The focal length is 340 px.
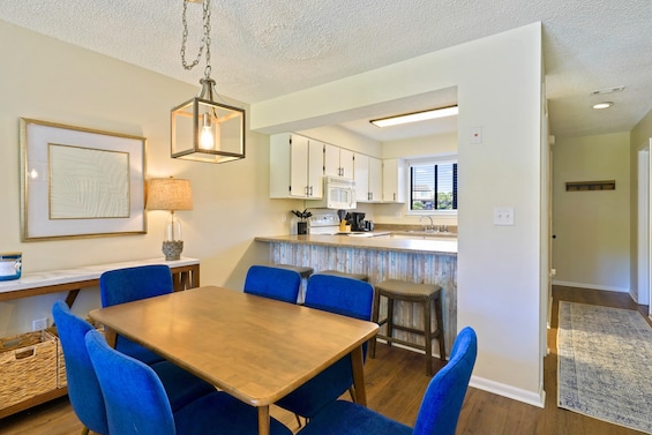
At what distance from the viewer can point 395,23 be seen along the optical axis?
2193mm

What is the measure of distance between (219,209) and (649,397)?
3.61 meters

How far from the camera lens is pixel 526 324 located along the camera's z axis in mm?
2259

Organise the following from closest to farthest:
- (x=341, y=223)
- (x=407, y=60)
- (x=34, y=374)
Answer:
1. (x=34, y=374)
2. (x=407, y=60)
3. (x=341, y=223)

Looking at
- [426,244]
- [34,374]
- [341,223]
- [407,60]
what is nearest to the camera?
[34,374]

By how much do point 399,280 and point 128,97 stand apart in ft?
8.93

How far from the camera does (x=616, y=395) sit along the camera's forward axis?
7.75 feet

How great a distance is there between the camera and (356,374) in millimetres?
1602

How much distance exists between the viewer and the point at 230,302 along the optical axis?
6.23ft

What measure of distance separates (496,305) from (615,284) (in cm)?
423

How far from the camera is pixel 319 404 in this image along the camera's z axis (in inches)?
59.1

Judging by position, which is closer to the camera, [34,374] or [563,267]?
[34,374]

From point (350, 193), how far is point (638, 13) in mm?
3302

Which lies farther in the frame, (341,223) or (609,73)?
(341,223)

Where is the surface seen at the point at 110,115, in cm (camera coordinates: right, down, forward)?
(-170, -80, 263)

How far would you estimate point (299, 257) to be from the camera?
150 inches

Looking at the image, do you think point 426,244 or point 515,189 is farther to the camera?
point 426,244

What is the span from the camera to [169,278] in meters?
2.30

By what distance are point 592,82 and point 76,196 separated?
444cm

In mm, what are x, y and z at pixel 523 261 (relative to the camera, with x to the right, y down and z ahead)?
(1262, 279, 2267)

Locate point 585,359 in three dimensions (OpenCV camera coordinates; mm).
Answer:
(2107, 1152, 2914)

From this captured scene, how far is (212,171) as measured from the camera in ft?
11.2

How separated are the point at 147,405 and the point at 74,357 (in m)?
0.62
